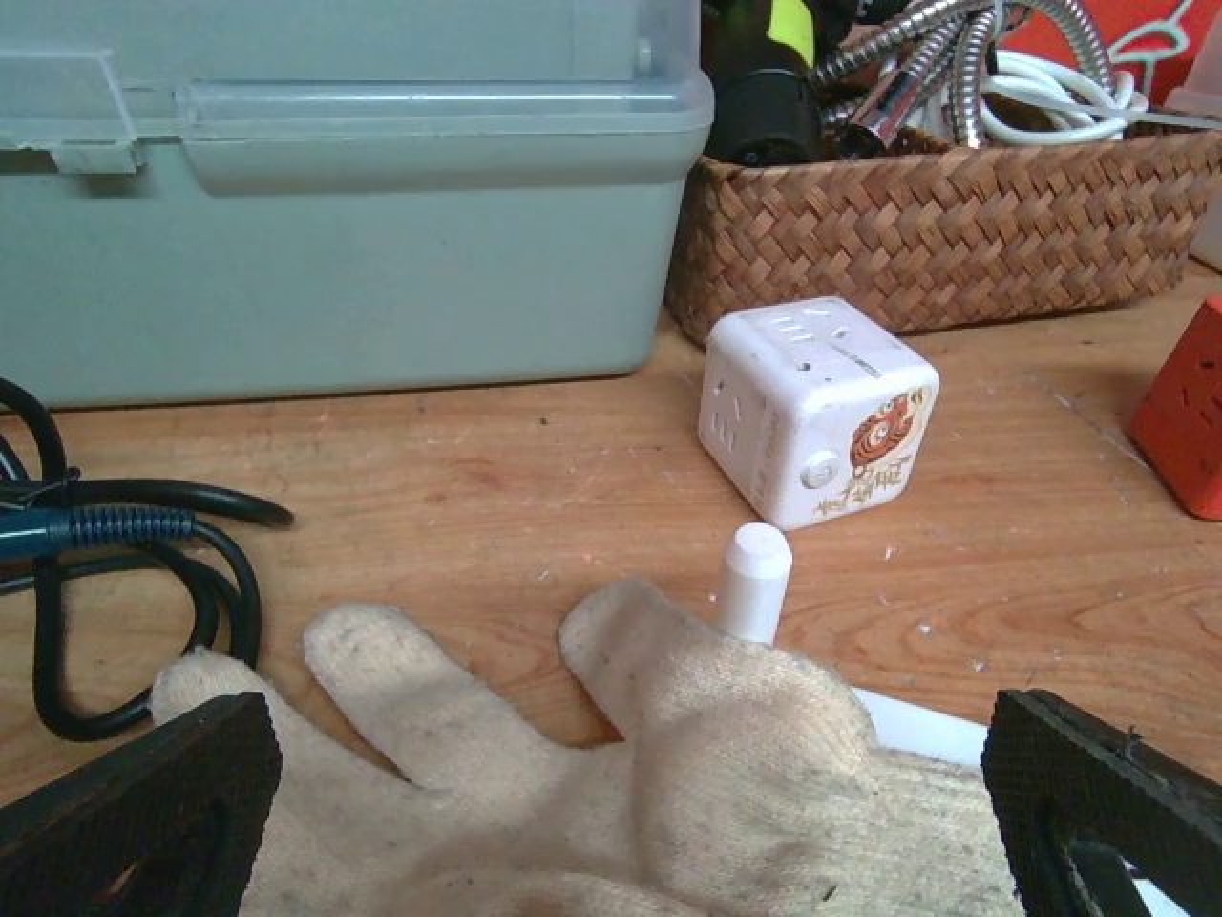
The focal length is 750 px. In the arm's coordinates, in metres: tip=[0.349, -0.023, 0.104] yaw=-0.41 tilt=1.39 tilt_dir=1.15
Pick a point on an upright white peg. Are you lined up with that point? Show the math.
Upright white peg: pixel (751, 579)
Going straight down, the gripper lands at: (623, 898)
Offset right in the image ≈ 0.023 m
Offset up in the image ≈ 0.045 m
Image right, in the arm's axes = (cos(yaw), sin(yaw)) = (cos(-0.41), sin(-0.41)) = (0.917, -0.399)
Image up, in the arm's axes = (-sin(yaw), cos(yaw)) = (0.399, 0.917)
Move = offset right × image right + offset up × image up = 0.023 × (0.917, -0.399) + 0.045 × (0.399, 0.917) = (0.039, 0.032) m
New position = tip + move = (0.349, -0.023) + (0.039, 0.032) = (0.388, 0.009) m
Length of the move = √(0.039² + 0.032²) = 0.050 m
Lined up (within 0.02 m)? 0.050 ≥ 0.02, so no
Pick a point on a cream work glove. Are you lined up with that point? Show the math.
Cream work glove: pixel (631, 765)
Going straight down, the gripper lands at: (623, 898)
Offset right in the image ≈ 0.001 m
Offset up in the image ≈ 0.034 m
Image right, in the arm's axes = (cos(yaw), sin(yaw)) = (cos(-0.41), sin(-0.41)) = (0.917, -0.399)
Image up, in the arm's axes = (-sin(yaw), cos(yaw)) = (0.399, 0.917)
Move = offset right × image right + offset up × image up = 0.001 × (0.917, -0.399) + 0.034 × (0.399, 0.917) = (0.014, 0.031) m
New position = tip + move = (0.349, -0.023) + (0.014, 0.031) = (0.363, 0.008) m
Length of the move = √(0.014² + 0.031²) = 0.034 m
Lined up (within 0.02 m)? 0.034 ≥ 0.02, so no
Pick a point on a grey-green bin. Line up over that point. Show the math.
Grey-green bin: pixel (344, 211)
Going straight down, the gripper lands at: (623, 898)
Offset right in the image ≈ -0.095 m
Offset up in the image ≈ 0.190 m
Image right, in the arm's axes = (cos(yaw), sin(yaw)) = (cos(-0.41), sin(-0.41)) = (0.917, -0.399)
Image up, in the arm's axes = (-sin(yaw), cos(yaw)) = (0.399, 0.917)
Move = offset right × image right + offset up × image up = -0.095 × (0.917, -0.399) + 0.190 × (0.399, 0.917) = (-0.011, 0.212) m
New position = tip + move = (0.349, -0.023) + (-0.011, 0.212) = (0.338, 0.189) m
Length of the move = √((-0.011)² + 0.212²) = 0.212 m
Lined up to begin with (within 0.02 m)? 0.212 ≥ 0.02, so no
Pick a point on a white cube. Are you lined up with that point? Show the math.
White cube: pixel (818, 407)
Going straight down, the gripper lands at: (623, 898)
Offset right in the image ≈ 0.056 m
Offset up in the image ≈ 0.130 m
Image right, in the arm's axes = (cos(yaw), sin(yaw)) = (cos(-0.41), sin(-0.41)) = (0.917, -0.399)
Image up, in the arm's axes = (-sin(yaw), cos(yaw)) = (0.399, 0.917)
Move = offset right × image right + offset up × image up = 0.056 × (0.917, -0.399) + 0.130 × (0.399, 0.917) = (0.103, 0.097) m
New position = tip + move = (0.349, -0.023) + (0.103, 0.097) = (0.452, 0.074) m
Length of the move = √(0.103² + 0.097²) = 0.141 m
Lined up (within 0.02 m)? 0.141 ≥ 0.02, so no
